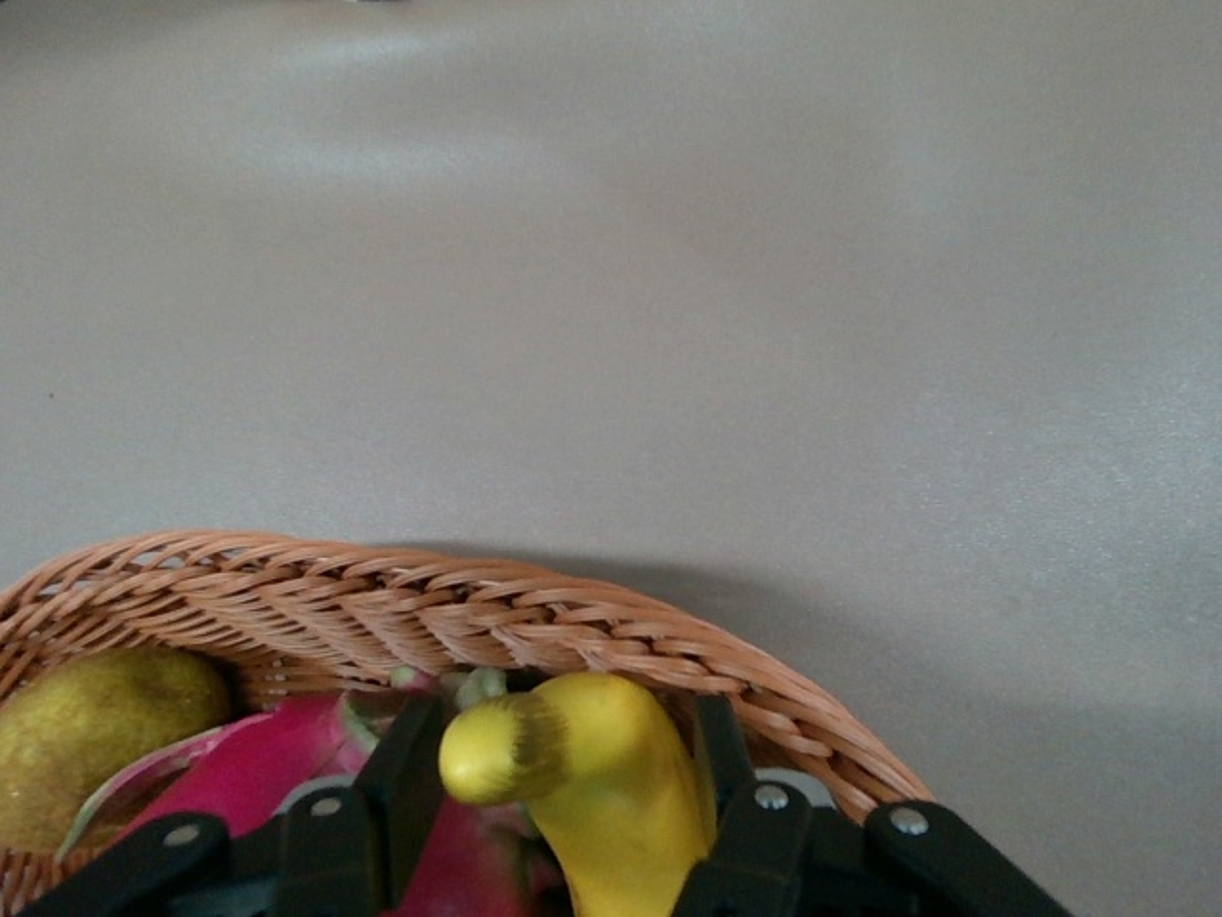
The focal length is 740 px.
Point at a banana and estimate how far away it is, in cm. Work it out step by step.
Location: (587, 749)
Endpoints: (544, 834), (663, 710)
Size in the image = sqrt((663 - 544)^2 + (834 - 710)^2) = 172 px
Physical size: about 3.5 cm
Distance from the camera = focal length * physical size / size in the image = 740 * 3.5 / 172 = 15.1 cm
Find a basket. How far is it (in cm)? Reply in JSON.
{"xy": [298, 616], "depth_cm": 20.4}
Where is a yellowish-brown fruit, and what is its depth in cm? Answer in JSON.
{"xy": [104, 707], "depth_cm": 20.4}
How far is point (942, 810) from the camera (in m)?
0.107
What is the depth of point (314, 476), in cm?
27.4
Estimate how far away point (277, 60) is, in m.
0.303
